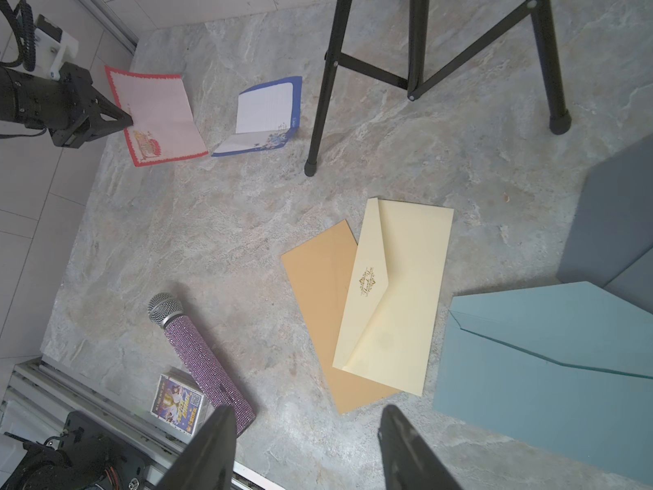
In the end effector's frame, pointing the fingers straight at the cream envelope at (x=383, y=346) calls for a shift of 9.9 centimetres right and 16.0 centimetres down.
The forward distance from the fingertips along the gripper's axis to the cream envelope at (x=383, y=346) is 20.5 centimetres.
